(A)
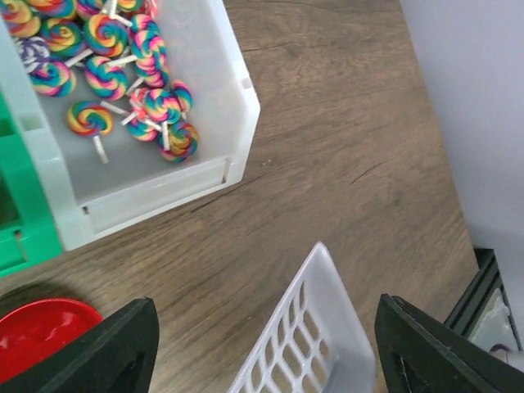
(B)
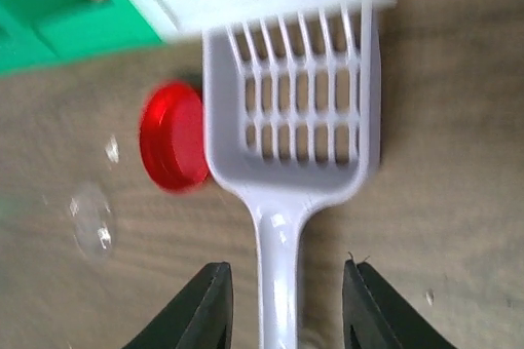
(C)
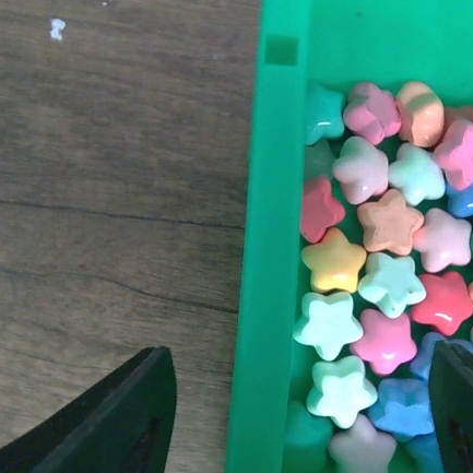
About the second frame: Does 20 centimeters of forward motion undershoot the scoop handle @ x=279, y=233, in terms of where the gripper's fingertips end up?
no
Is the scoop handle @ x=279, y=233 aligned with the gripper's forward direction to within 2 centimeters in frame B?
no
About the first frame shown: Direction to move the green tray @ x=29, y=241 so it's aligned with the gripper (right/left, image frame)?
right
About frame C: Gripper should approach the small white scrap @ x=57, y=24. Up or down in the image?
up
